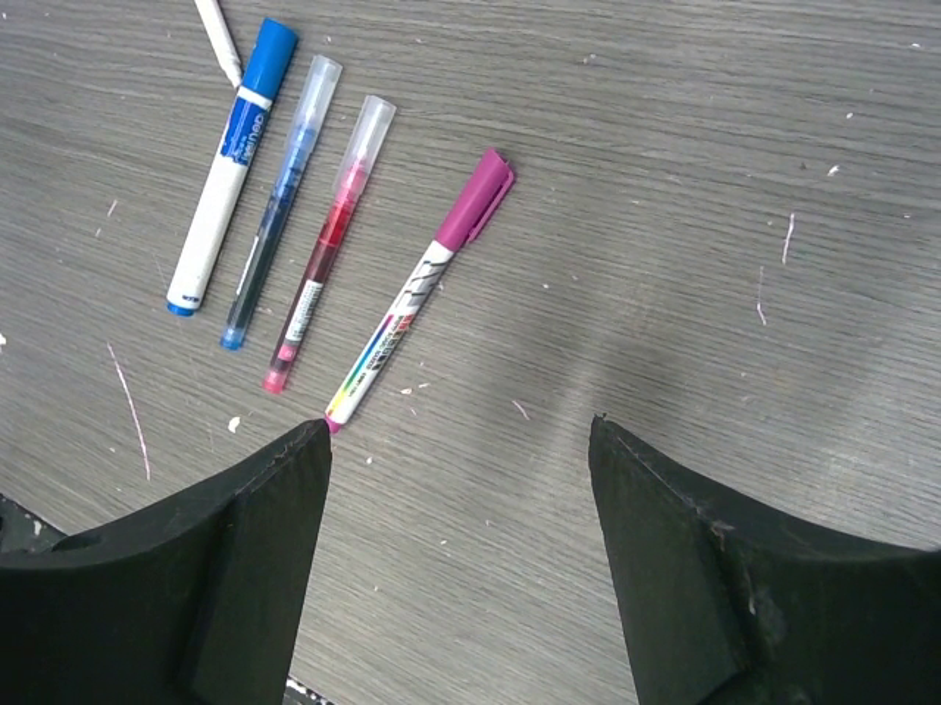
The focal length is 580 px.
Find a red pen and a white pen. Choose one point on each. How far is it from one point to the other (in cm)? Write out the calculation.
Red pen: at (377, 113), depth: about 23.9 cm
White pen: at (275, 43), depth: about 24.9 cm
Gap in the image plane: about 5.8 cm
Depth gap = 24.9 - 23.9 = 1.0 cm
Total distance = sqrt(gap in the image plane^2 + depth gap^2) = sqrt(5.8^2 + 1.0^2) = 5.9 cm
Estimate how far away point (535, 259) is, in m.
0.23
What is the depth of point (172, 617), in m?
0.07
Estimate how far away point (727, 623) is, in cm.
7.1
